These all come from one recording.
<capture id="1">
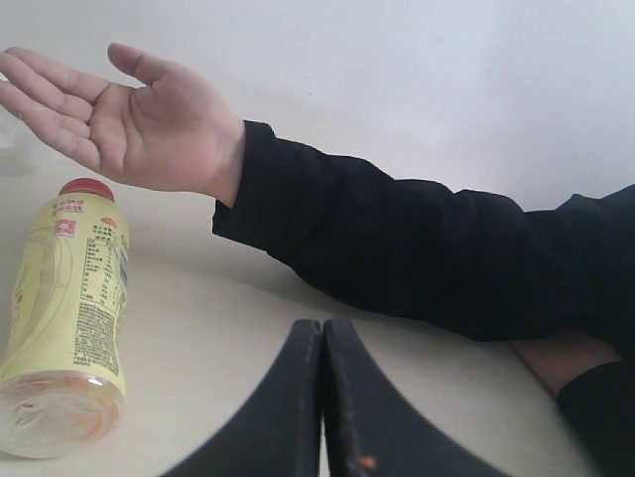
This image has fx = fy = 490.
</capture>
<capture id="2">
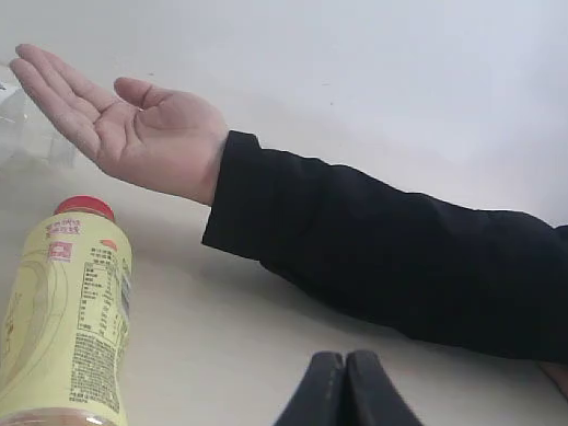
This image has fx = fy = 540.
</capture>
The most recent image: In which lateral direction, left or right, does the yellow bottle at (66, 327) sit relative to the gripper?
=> Left.
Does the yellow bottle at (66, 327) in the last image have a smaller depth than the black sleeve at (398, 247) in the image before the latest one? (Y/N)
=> Y.
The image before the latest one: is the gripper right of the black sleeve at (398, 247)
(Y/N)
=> N.
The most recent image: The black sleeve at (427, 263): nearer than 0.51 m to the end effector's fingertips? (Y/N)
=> Y.
